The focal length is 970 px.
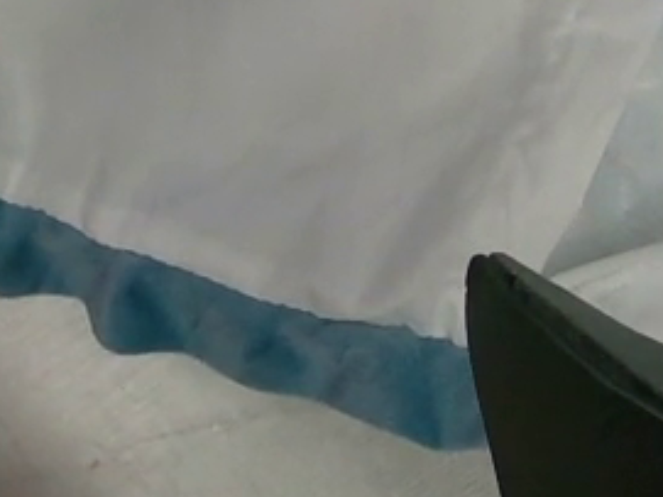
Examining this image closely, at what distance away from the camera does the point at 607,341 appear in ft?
0.358

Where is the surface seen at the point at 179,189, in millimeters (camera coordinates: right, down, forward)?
(-48, -18, 298)

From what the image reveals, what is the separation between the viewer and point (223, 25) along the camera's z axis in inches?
11.83

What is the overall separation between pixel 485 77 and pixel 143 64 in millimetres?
113

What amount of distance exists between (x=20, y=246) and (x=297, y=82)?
0.105m

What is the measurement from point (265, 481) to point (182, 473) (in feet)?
0.104

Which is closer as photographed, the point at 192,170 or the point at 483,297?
the point at 483,297

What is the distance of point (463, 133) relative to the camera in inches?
12.77

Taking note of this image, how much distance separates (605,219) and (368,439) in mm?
119

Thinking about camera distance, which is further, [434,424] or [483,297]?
[434,424]

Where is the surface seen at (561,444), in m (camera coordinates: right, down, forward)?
(0.025, 0.022, 0.112)

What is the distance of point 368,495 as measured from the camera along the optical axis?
1.250 ft

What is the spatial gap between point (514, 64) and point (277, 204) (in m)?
0.092

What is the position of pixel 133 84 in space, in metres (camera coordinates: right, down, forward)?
(-0.061, -0.050, 0.288)

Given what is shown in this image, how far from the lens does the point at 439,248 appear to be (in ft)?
1.057

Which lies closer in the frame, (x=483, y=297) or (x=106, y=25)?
(x=483, y=297)

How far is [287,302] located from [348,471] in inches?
3.55

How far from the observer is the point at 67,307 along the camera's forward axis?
333 mm

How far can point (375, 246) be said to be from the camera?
31.8cm

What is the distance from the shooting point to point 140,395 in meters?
0.350

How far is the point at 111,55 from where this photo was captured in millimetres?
285
